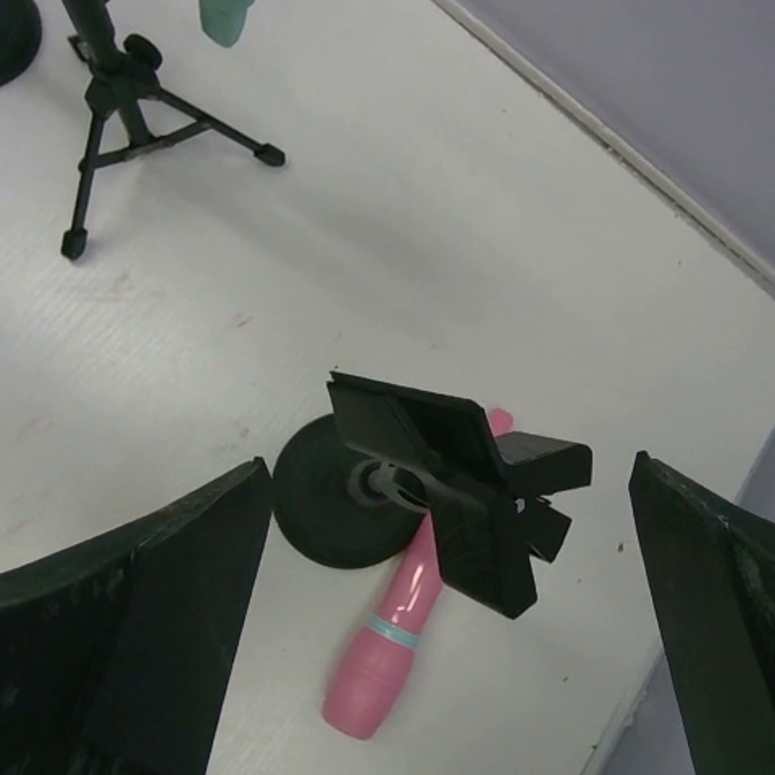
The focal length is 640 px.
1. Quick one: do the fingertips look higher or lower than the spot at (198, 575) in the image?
higher
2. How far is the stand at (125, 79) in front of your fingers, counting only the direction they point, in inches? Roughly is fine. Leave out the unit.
11
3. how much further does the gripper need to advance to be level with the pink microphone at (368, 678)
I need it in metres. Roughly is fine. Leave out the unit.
0.04
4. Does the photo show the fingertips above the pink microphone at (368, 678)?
yes
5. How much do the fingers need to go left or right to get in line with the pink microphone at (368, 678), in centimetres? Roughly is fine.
left 6
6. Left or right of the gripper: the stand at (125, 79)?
left
